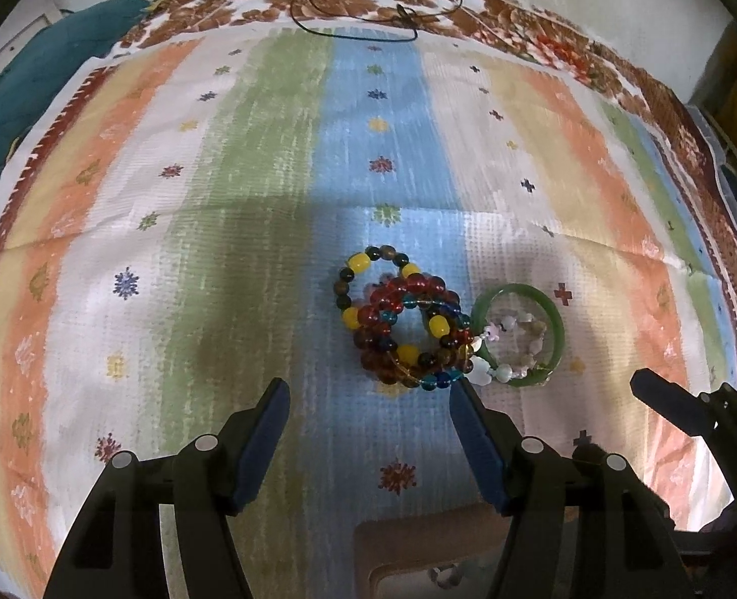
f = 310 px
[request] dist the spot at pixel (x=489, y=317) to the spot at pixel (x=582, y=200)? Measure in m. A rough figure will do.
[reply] 0.20 meters
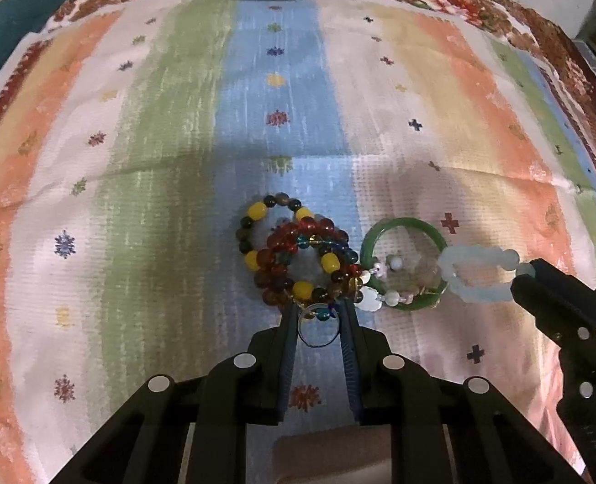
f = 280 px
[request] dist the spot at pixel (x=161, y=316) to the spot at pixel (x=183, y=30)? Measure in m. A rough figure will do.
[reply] 0.36 meters
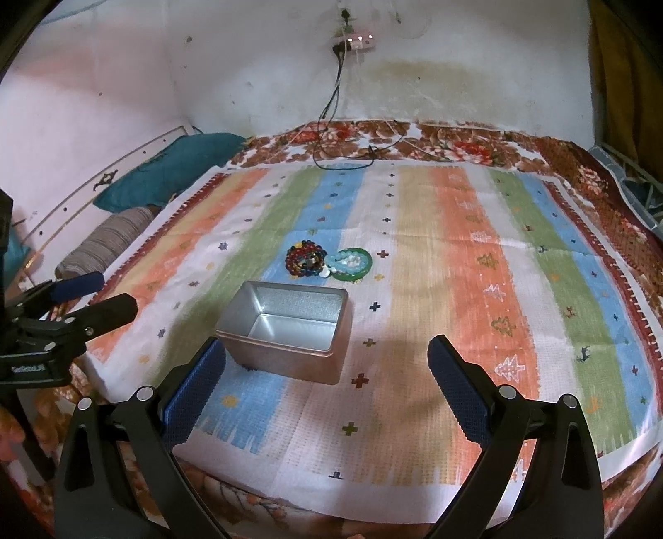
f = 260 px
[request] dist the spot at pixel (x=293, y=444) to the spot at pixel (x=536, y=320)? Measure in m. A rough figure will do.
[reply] 0.36 meters
